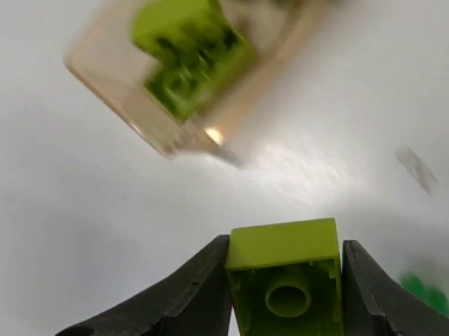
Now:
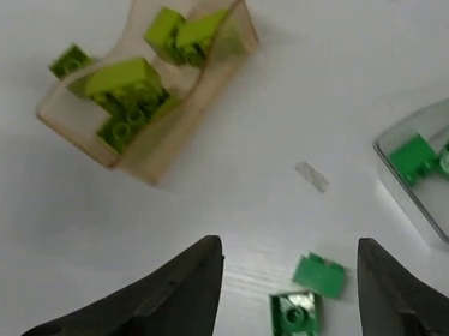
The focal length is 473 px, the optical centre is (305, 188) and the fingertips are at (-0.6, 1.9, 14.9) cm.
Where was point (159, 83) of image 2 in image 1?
[223, 16]
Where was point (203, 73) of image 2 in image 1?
[292, 25]
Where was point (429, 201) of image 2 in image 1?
out of view
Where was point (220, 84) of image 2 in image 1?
[307, 28]
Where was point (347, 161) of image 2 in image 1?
out of view
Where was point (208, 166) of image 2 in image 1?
[283, 136]
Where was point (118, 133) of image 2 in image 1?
[171, 87]
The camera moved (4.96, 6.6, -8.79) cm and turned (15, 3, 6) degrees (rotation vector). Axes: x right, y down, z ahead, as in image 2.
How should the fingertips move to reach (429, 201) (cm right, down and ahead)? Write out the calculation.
Same point in image 1: out of view, so can't triangulate
Depth ≈ 34.7 cm
Right of the camera = (x - centre x) · depth / focal length = (429 - 305) · 34.7 / 473 = 9.1 cm
Down from the camera = (y - centre y) · depth / focal length = (201 - 188) · 34.7 / 473 = 1.0 cm
Offset = (right, down, depth) - fingertips = (9.1, 1.0, 34.7) - (-0.6, 1.9, 14.9) = (9.7, -0.9, 19.8) cm
Between the fingers? no
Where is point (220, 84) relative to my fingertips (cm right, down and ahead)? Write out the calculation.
Same point in image 1: (307, 28)
Lens distortion: small
Corrected for the turn = (307, 28) rotated by (-15, -3, -6) degrees = (273, 159)
Parallax in y = 159 - 84 = 75 px
Pixels from centre = 159 - 188 = -29 px
Depth = (focal length · move down - pixels from centre · move ahead) / parallax = (473 · 6.6 - (-29) · (-8.79)) / 75 = (3121.8 - 254.91) / 75 = 2866.89 / 75 = 38.2 cm
Right of the camera = (x - centre x) · depth / focal length = (220 - 305) · 38.2 / 473 = -6.9 cm
Down from the camera = (y - centre y) · depth / focal length = (84 - 188) · 38.2 / 473 = -8.4 cm
Offset = (right, down, depth) - fingertips = (-6.9, -8.4, 38.2) - (-0.6, 1.9, 14.9) = (-6.3, -10.3, 23.3) cm
Between the fingers? no
